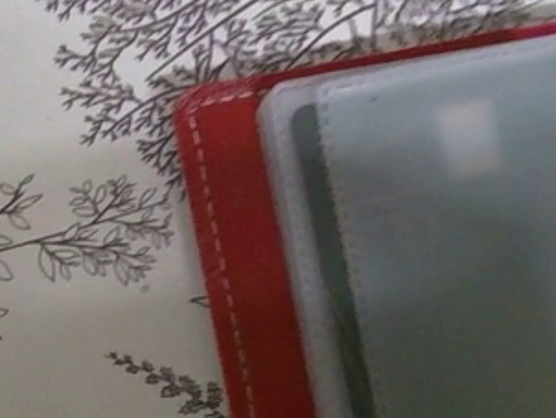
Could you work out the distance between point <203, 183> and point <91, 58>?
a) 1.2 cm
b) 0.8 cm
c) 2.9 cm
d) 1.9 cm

c

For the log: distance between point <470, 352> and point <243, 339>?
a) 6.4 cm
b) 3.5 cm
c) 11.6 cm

b

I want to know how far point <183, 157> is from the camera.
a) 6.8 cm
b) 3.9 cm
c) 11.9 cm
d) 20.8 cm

c

